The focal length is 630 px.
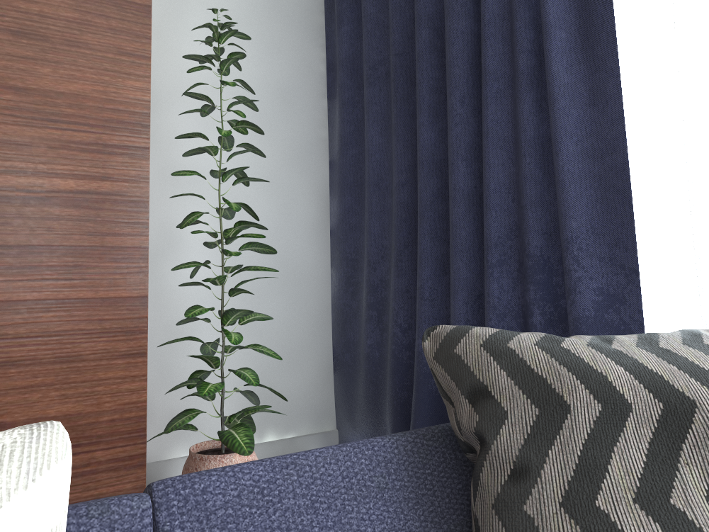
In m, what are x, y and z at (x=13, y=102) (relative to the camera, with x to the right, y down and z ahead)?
(-0.79, -0.38, 1.41)

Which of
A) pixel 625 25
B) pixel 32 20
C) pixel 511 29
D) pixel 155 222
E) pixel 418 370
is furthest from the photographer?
pixel 155 222

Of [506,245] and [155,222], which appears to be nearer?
[506,245]

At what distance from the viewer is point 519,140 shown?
2.06m

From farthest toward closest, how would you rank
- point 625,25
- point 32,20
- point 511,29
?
point 511,29 → point 625,25 → point 32,20

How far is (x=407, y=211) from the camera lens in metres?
2.59

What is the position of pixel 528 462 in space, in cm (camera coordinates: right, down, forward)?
(21, 23, 78)

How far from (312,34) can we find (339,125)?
521 mm

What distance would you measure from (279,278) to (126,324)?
4.63ft

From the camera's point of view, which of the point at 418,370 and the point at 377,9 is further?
the point at 377,9

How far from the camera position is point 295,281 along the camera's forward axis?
117 inches

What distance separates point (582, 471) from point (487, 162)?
1.52m

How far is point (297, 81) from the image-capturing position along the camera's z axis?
9.89ft

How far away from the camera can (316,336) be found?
304cm

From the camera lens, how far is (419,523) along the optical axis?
0.81 meters

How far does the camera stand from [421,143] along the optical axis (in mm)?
2436

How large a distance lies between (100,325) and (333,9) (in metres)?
2.19

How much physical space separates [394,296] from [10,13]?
1.71m

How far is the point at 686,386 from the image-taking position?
31.8 inches

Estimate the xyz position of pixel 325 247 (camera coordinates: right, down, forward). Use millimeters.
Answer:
(-143, -92, 3079)

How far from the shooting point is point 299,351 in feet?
9.80

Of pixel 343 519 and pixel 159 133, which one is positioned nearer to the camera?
pixel 343 519

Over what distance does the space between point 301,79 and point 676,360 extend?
8.26 feet
